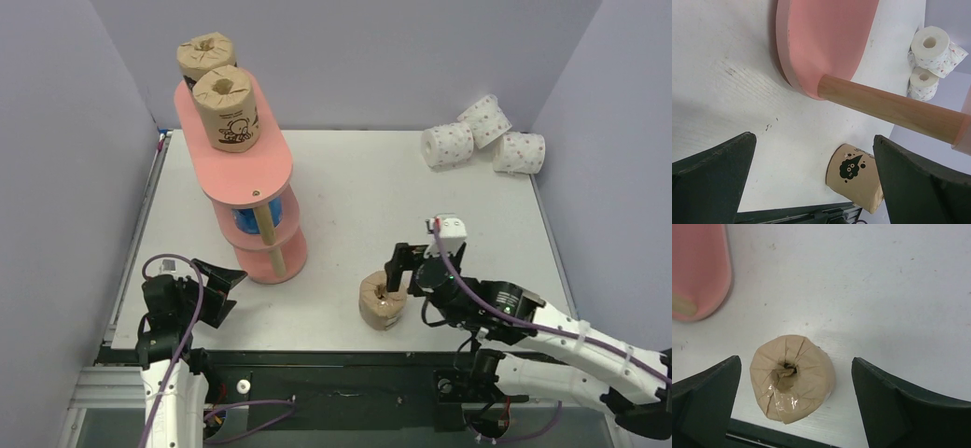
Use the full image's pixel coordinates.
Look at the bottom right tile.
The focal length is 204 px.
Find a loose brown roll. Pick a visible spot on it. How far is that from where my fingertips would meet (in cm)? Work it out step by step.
Where the fingertips would meet: pixel (795, 360), depth ~ 14.9 cm
Loose brown roll: pixel (799, 387), depth ~ 24.0 cm
Ahead = object depth - fingertip depth = 24.0 - 14.9 = 9.1 cm
Right of the fingertips ~ 0.3 cm
Down from the fingertips ~ 4.3 cm
Distance = sqrt(ahead**2 + right**2 + down**2) = sqrt(9.1**2 + 0.3**2 + 4.3**2) = 10.1 cm
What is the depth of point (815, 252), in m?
0.401
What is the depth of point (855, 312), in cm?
36.1
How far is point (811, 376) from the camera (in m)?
0.240
